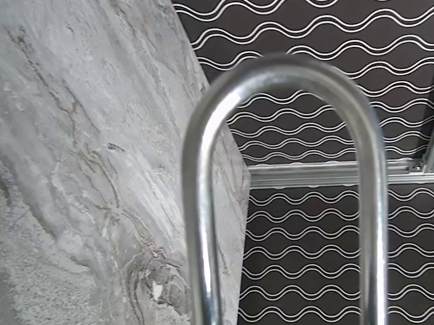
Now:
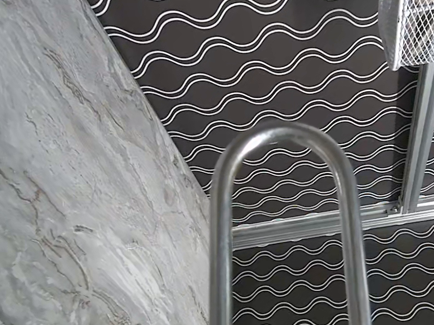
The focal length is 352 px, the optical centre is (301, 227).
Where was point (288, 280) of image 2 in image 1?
[301, 225]
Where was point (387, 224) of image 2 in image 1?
[406, 181]
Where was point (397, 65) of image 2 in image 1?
out of view
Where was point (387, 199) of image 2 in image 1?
[411, 155]
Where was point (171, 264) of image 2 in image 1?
hidden
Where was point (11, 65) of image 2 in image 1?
out of view
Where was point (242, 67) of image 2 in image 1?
out of view
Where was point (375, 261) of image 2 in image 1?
[390, 217]
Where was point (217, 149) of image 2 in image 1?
hidden
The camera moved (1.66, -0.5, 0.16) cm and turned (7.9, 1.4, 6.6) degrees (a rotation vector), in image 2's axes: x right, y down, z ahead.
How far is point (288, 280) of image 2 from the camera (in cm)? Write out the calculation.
Match in image 1: (301, 225)
Lens distortion: small
Without the rotation = (301, 225) rotated by (-7.9, -1.4, -6.6) degrees = (295, 274)
Parallax in x = 295 - 288 = 7 px, too small to triangulate
Depth ≈ 77.0 cm
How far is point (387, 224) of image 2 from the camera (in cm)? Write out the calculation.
Match in image 1: (406, 181)
Lens distortion: small
Without the rotation = (406, 181) rotated by (-7.9, -1.4, -6.6) degrees = (393, 219)
Parallax in x = 393 - 387 = 6 px, too small to triangulate
Depth ≈ 79.8 cm
